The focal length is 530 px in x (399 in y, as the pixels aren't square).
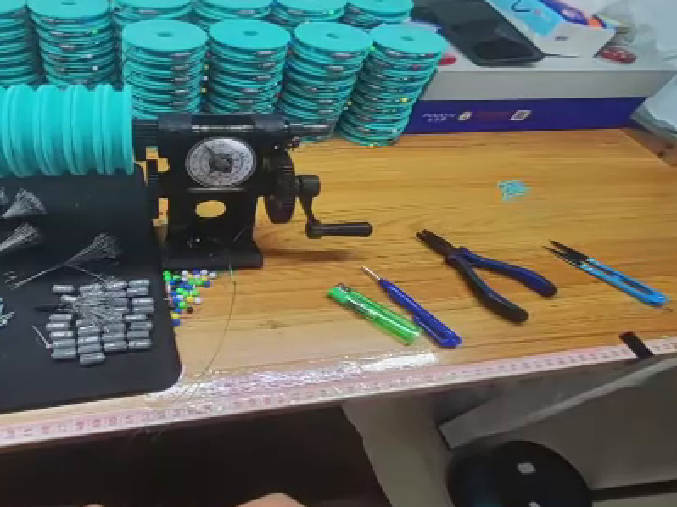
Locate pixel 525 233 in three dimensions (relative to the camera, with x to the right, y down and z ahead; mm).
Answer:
(180, -33, 587)

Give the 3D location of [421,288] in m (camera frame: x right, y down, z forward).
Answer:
(0.065, 0.035, 0.496)

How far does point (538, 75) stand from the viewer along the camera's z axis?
64.8 centimetres

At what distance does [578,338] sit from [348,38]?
41.0cm

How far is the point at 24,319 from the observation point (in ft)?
1.207

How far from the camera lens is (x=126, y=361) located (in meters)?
0.371

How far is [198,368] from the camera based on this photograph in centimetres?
38.9

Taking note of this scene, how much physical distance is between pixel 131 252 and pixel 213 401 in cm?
16.3

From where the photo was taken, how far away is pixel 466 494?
117.5 centimetres

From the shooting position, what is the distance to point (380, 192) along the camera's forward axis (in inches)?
22.82

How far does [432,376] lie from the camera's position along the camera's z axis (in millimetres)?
440

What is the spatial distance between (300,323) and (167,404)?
124mm

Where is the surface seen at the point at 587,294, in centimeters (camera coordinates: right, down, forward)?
(21.0, 4.0, 54.2)

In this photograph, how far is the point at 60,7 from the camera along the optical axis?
430mm

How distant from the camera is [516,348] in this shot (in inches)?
18.89
